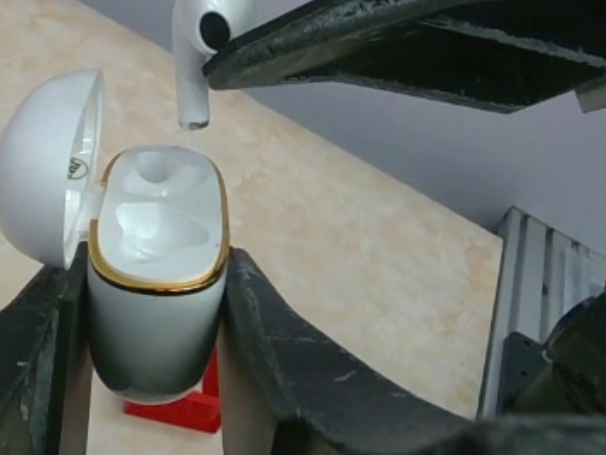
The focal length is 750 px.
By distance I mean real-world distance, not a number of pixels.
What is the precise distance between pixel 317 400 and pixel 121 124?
65.2 cm

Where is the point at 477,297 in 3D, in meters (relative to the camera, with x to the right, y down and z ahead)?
(0.157, 0.063, 0.749)

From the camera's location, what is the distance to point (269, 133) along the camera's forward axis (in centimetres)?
79.7

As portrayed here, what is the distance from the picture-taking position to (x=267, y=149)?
77.9cm

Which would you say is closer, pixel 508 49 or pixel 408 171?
pixel 508 49

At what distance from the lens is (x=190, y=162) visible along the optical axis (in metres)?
0.130

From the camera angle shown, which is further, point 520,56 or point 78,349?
point 520,56

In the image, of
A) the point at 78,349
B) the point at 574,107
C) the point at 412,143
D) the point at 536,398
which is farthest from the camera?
the point at 412,143

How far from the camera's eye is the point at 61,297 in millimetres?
107

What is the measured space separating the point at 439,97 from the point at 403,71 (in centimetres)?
1.1

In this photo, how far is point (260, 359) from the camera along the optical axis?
92 millimetres

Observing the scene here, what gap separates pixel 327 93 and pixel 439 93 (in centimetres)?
73.1

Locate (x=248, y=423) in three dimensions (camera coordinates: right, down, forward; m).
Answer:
(-0.007, 0.023, 0.091)

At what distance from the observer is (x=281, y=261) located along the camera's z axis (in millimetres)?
661

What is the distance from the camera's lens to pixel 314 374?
0.088 meters

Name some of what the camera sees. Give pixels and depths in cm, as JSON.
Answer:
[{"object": "charging case", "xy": [159, 316], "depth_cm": 11.1}, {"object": "lid", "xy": [43, 169], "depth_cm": 11.0}]

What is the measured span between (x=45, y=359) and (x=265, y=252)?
572mm

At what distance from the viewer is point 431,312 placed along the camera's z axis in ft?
2.296
